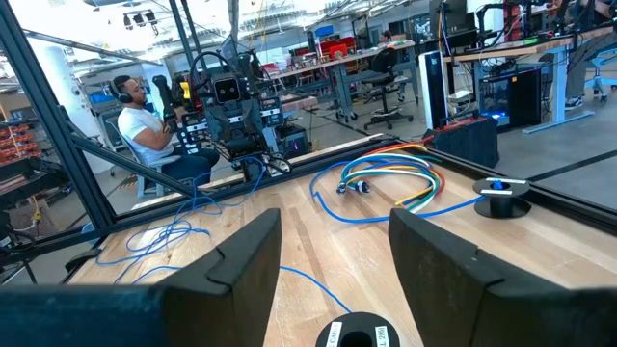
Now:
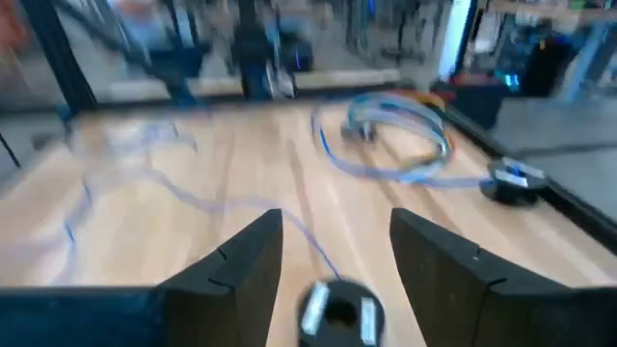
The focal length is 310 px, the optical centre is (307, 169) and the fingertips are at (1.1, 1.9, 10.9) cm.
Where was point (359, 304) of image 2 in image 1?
[371, 330]
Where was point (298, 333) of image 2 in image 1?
out of view
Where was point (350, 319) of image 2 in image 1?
[366, 346]
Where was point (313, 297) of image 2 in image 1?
[329, 333]
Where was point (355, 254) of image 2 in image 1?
[369, 297]
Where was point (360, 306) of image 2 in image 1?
[372, 331]
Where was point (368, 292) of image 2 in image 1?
[381, 319]
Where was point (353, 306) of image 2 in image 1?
[367, 335]
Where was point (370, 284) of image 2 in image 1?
[385, 317]
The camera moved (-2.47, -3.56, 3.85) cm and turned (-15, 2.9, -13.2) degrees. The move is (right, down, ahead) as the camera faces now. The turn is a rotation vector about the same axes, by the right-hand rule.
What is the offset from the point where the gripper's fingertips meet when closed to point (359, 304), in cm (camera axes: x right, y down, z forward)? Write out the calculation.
Same point in image 1: (371, 330)
Lens distortion: small
Without the rotation = (371, 330) rotated by (15, -2.9, 13.2) degrees = (324, 245)
Disparity in y = 245 − 304 = -59 px
Pixels from centre = 245 − 169 = 76 px
Depth = (focal length × move down − pixels from centre × move ahead) ÷ disparity = (310 × (-3.56) − 76 × 3.85) ÷ (-59) = (-1103.6 − 292.6) ÷ (-59) = -1396.2 ÷ (-59) = 23.7 cm
Right of the camera = (x − centre x) × depth ÷ focal length = (359 − 307) × 23.7 ÷ 310 = 4.0 cm
Down from the camera = (y − centre y) × depth ÷ focal length = (304 − 169) × 23.7 ÷ 310 = 10.3 cm
Offset = (right, down, depth) − fingertips = (4.0, 10.3, 23.7) − (1.1, 1.9, 10.9) = (2.9, 8.4, 12.8) cm
Between the fingers? no
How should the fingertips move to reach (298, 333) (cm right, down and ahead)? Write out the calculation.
Same point in image 1: out of view, so can't triangulate
Depth ≈ 23.4 cm
Right of the camera = (x − centre x) × depth ÷ focal length = (298 − 307) × 23.4 ÷ 310 = -0.7 cm
Down from the camera = (y − centre y) × depth ÷ focal length = (333 − 169) × 23.4 ÷ 310 = 12.4 cm
Offset = (right, down, depth) − fingertips = (-0.7, 12.4, 23.4) − (1.1, 1.9, 10.9) = (-1.8, 10.5, 12.5) cm
Between the fingers? no
